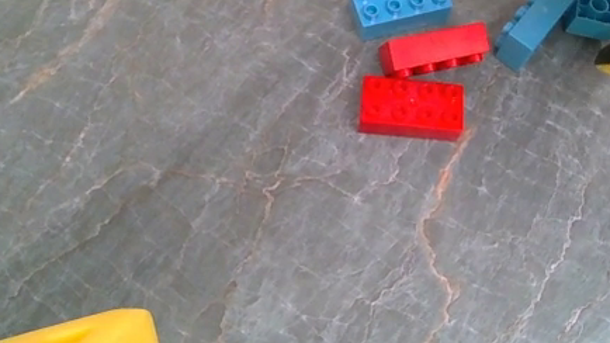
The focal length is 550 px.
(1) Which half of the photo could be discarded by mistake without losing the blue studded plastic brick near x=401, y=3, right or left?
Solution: left
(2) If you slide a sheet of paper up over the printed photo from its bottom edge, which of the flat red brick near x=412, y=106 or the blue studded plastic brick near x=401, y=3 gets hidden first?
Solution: the flat red brick
